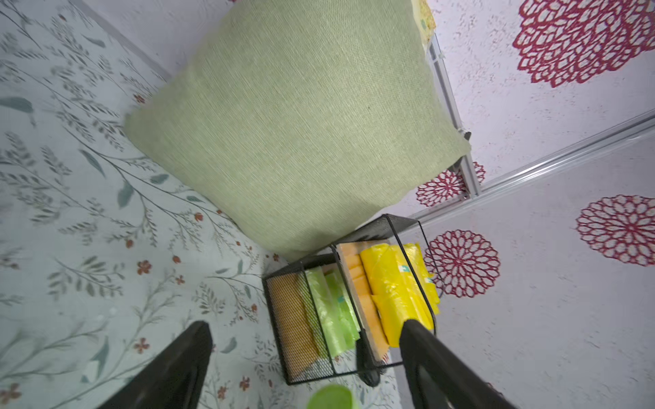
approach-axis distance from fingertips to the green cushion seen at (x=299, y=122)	21 cm
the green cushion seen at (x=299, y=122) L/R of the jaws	left
